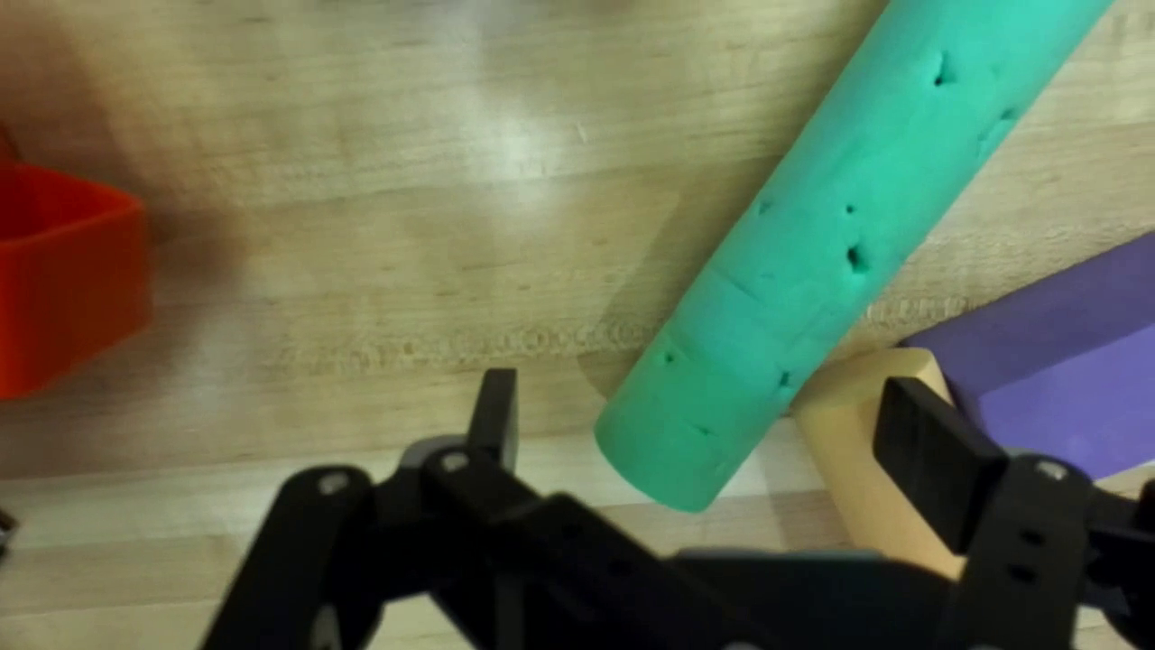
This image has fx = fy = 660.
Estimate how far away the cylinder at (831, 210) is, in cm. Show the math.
True size ~ 3.5 cm
Endpoints: (777, 167), (900, 265)
Apparent size = sqrt((900 - 777)**2 + (265 - 167)**2) = 157 px
Distance from the camera = focal length * true size / apparent size = 660 * 3.5 / 157 = 14.7 cm
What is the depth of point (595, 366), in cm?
19.4
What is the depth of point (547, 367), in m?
0.20
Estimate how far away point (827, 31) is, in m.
0.16
